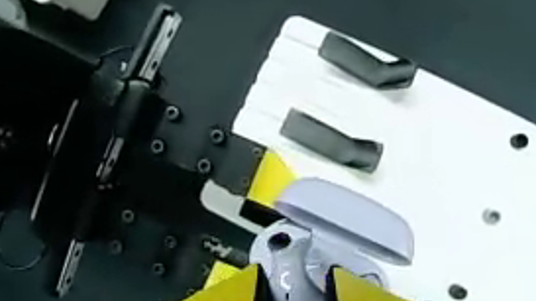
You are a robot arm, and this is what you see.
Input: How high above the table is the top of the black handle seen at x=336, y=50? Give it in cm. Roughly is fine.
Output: 4
